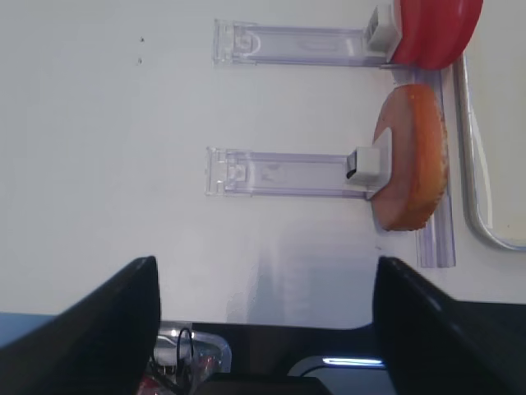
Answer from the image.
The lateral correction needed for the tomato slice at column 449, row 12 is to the right.
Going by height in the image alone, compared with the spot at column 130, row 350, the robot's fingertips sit higher.
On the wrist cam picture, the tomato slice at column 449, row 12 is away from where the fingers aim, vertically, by 7.5 cm up.
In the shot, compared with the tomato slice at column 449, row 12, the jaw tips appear lower.
